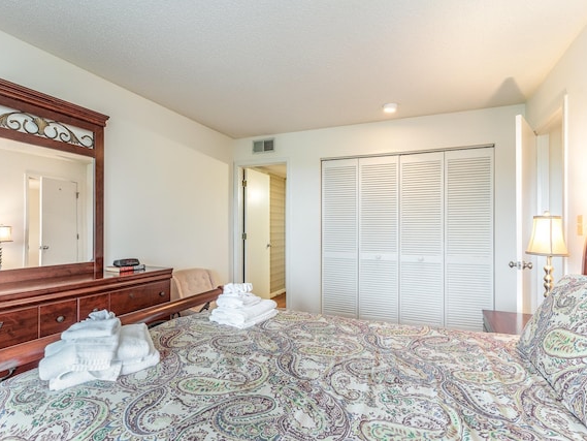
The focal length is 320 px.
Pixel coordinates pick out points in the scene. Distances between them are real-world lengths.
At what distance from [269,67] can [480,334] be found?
6.99 ft

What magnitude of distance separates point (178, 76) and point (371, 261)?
8.75ft

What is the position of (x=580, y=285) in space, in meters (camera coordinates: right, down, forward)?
(1.08, 0.25, 1.24)

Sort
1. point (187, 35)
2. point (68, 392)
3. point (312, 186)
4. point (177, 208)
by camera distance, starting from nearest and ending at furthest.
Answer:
point (68, 392)
point (187, 35)
point (177, 208)
point (312, 186)

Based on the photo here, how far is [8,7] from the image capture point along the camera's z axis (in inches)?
65.9

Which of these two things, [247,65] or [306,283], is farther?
[306,283]

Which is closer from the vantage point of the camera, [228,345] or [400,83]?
[228,345]

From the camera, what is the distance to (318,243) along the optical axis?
3850 millimetres

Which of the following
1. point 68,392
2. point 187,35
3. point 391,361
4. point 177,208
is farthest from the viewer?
point 177,208

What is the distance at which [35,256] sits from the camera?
6.50 feet

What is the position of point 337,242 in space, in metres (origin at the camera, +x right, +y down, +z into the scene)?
(0.52, 0.26, 3.82)

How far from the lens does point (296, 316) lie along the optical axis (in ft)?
6.26

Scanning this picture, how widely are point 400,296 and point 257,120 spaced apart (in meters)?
2.50

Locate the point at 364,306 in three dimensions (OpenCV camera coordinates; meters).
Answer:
(0.81, 0.98, 3.69)

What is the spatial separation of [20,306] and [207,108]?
7.38 ft

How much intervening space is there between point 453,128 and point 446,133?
0.08m

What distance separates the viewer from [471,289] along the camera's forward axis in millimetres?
3292

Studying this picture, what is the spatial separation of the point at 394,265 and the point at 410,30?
2363 millimetres

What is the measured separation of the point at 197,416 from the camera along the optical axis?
85cm

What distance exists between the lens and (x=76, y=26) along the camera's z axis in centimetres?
183

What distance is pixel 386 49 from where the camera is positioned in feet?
6.91

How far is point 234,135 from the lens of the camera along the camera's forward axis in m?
4.10

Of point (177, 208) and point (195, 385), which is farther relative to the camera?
point (177, 208)
